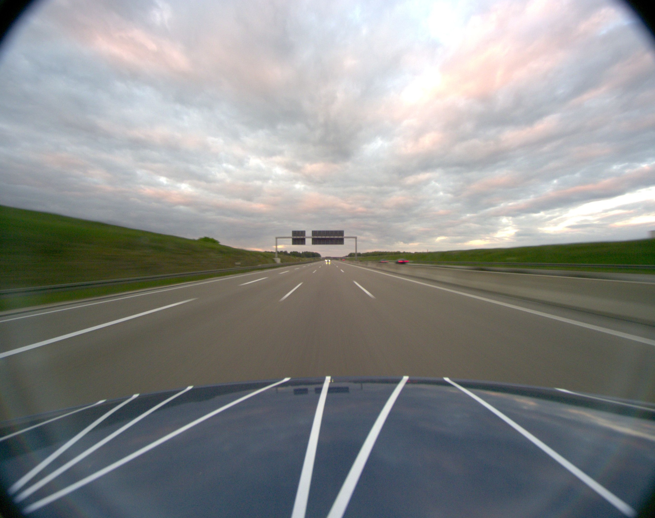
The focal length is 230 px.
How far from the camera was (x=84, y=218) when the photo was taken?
31.0m

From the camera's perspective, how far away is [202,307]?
844 cm

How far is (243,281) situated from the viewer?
1898 cm

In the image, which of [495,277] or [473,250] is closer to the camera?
[495,277]

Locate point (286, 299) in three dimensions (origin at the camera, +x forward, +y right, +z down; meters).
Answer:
(9.79, -1.78, 1.60)

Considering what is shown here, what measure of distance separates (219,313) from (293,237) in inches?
2308

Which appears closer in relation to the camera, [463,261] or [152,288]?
[152,288]

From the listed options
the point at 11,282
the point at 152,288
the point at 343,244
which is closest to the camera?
the point at 11,282

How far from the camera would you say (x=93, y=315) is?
7.73 m

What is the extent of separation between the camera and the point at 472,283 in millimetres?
10669

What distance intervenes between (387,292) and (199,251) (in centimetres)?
2864

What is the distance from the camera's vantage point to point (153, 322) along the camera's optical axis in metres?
6.62

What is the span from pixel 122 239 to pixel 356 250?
51778 mm

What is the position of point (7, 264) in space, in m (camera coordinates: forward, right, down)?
(11.45, -15.98, 0.16)

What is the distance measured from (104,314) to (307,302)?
6946 millimetres

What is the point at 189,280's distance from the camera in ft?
64.1

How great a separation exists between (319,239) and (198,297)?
55.5 meters

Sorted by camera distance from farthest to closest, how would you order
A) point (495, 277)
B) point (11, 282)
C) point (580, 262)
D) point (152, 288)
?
1. point (580, 262)
2. point (152, 288)
3. point (11, 282)
4. point (495, 277)

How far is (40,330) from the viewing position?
19.6ft

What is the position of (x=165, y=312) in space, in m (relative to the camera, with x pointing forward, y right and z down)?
(7.83, -5.57, 1.73)

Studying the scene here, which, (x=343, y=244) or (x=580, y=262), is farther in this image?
(x=343, y=244)

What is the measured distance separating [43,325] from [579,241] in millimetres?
48634

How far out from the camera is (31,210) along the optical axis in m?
26.1
